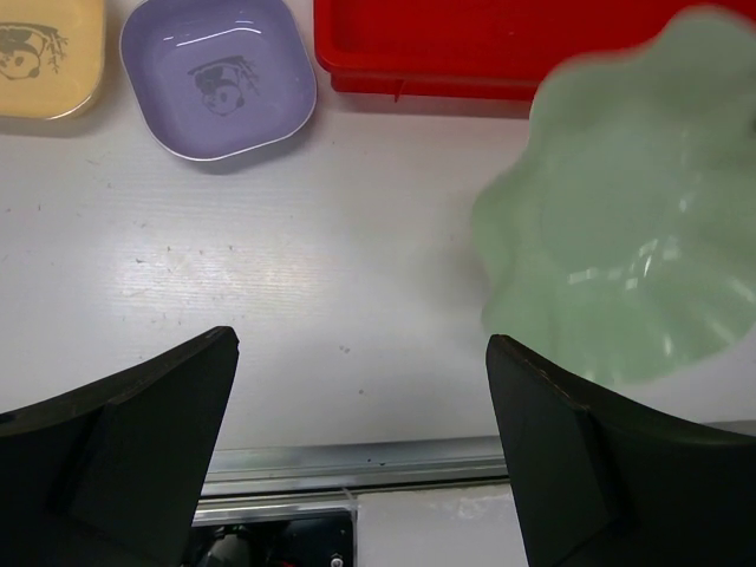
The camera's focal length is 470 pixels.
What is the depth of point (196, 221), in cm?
39.7
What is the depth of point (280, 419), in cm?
39.9
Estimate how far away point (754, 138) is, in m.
0.259
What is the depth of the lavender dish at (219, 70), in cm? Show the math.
Real span ≈ 14.6 cm
Edge pixels: (135, 94), (301, 42)
Span in pixels = √((301 − 135)² + (94 − 42)²) = 174 px
Distance = focal length × real span ÷ span in pixels = 470 × 14.6 ÷ 174 = 39.4 cm
